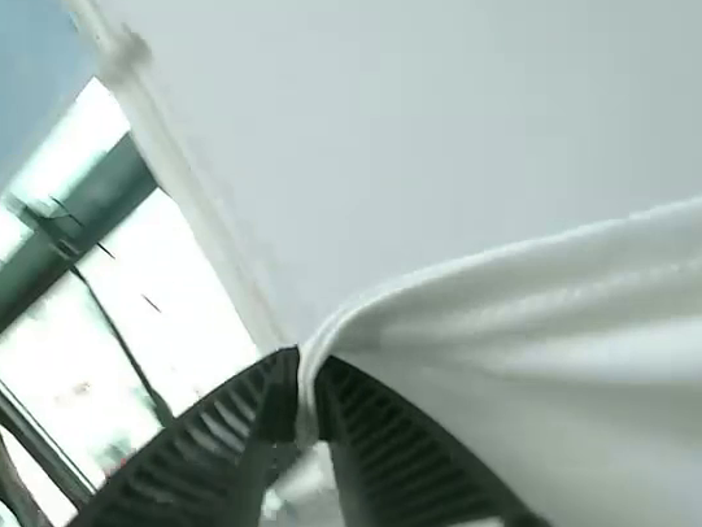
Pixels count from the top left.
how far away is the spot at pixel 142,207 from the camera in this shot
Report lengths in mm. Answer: About 1087 mm.
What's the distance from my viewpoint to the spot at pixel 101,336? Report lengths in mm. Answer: It's 1175 mm away.
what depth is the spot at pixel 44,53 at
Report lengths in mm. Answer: Its depth is about 974 mm.
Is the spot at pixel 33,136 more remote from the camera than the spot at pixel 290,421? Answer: yes
